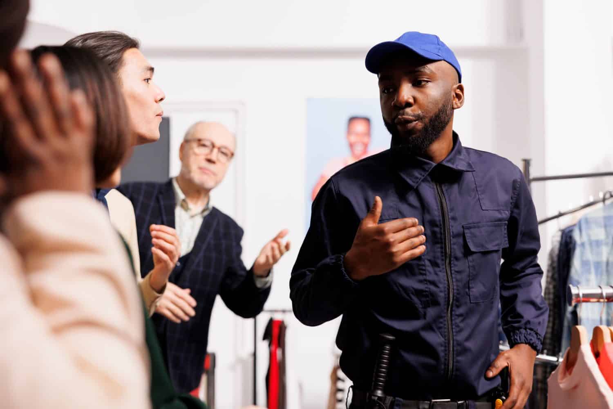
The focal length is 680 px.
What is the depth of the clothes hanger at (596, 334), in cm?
169.8
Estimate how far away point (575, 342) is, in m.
1.743
